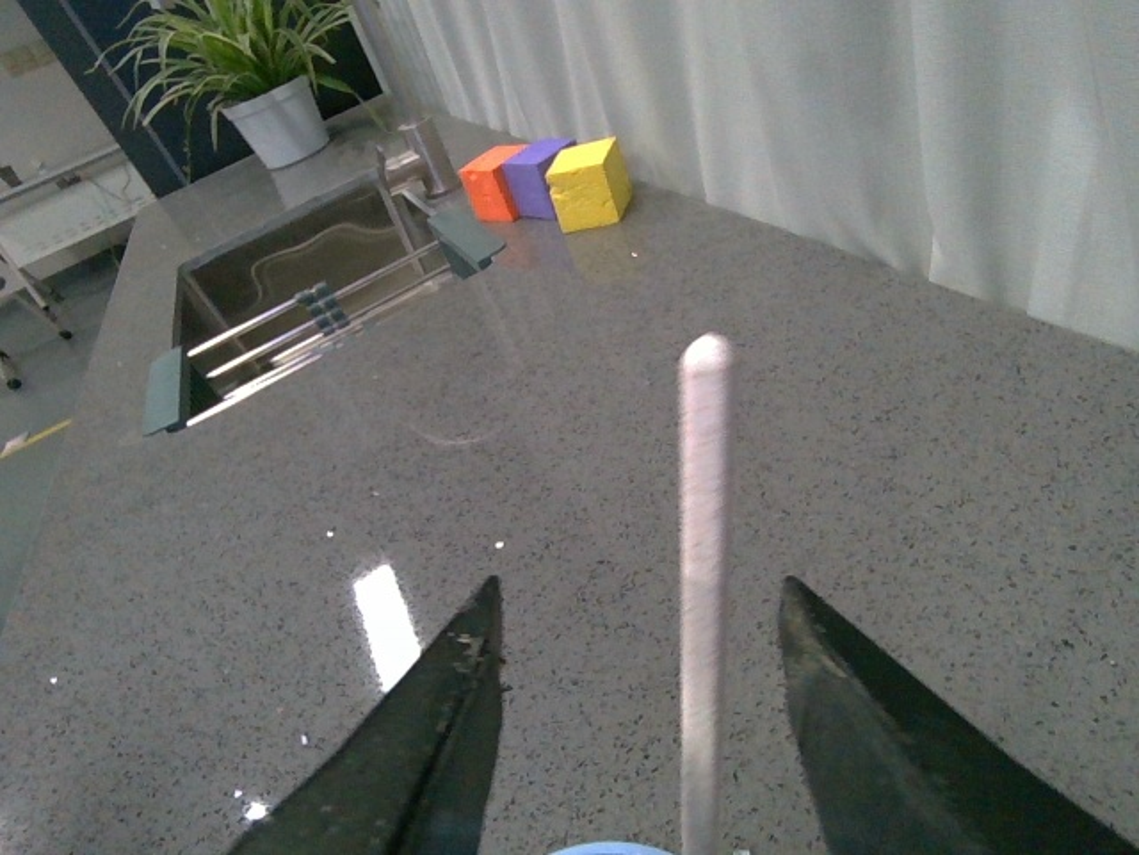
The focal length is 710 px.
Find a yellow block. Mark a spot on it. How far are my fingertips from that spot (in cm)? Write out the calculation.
Where the fingertips would meet: at (626, 595), depth ≈ 10.0 cm
Yellow block: at (591, 187), depth ≈ 64.1 cm
Ahead = object depth − fingertip depth = 64.1 − 10.0 = 54.1 cm
Right of the fingertips ≈ 1.1 cm
Down from the fingertips ≈ -24.7 cm
Straight-line distance = √(ahead² + right² + down²) = √(54.1² + 1.1² + (-24.7)²) = 59.5 cm
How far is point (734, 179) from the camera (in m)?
0.587
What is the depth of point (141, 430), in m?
0.658
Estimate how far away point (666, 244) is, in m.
0.609
